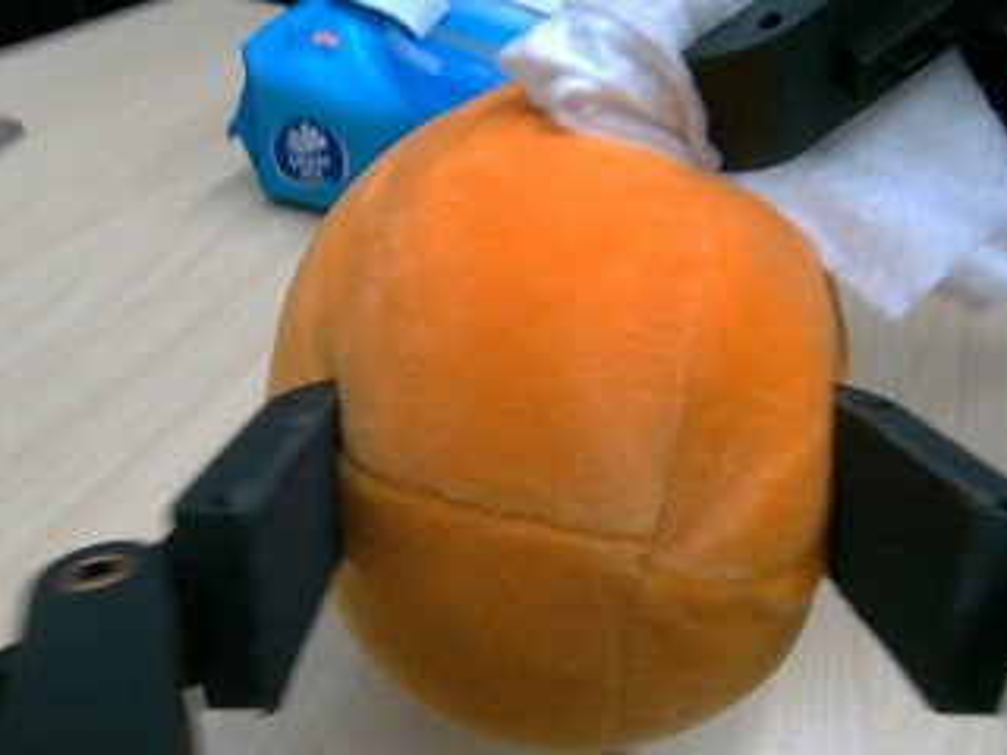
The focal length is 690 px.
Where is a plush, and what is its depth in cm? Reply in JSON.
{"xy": [561, 313], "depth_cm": 7.4}
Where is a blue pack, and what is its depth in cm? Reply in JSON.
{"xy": [347, 83], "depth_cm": 26.4}
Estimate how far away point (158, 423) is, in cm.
21.8
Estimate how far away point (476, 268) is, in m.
0.076
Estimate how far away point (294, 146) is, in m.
0.280
